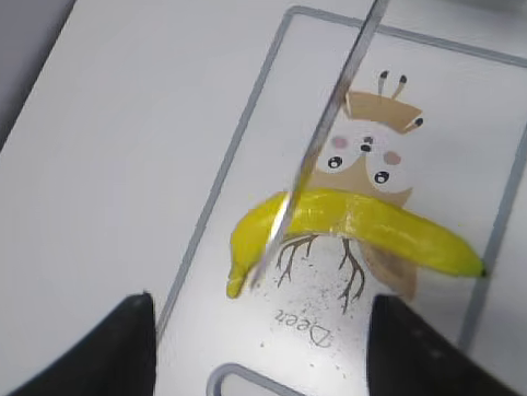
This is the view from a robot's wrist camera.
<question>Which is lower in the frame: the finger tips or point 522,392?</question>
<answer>point 522,392</answer>
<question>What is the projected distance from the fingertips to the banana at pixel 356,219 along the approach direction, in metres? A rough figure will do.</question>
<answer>0.25</answer>
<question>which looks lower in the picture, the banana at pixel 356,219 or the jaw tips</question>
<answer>the jaw tips</answer>
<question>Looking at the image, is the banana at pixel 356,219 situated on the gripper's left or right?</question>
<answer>right</answer>
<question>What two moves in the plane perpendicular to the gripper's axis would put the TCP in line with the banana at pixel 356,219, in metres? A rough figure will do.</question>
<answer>0.07 to the right, 0.08 down</answer>
